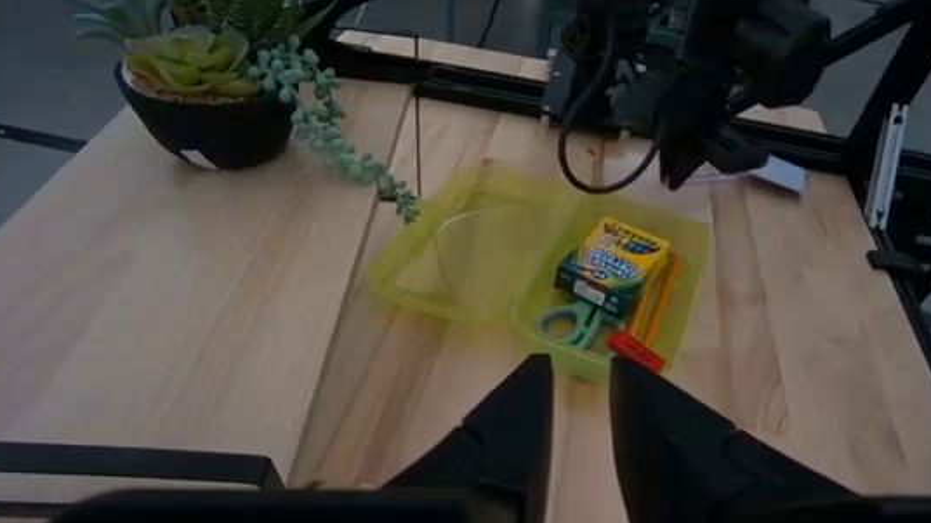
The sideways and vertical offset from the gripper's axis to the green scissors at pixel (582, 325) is 2.7 centimeters to the right and 14.5 centimeters down.
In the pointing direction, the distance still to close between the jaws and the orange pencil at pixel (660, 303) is 40.0 centimeters.
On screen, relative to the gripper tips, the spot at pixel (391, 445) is lower.
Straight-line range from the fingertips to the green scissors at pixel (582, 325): 39.1 centimeters.
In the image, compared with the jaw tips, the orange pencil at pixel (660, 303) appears higher.
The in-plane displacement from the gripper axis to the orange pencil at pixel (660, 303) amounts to 10.4 centimeters to the right and 13.8 centimeters down.
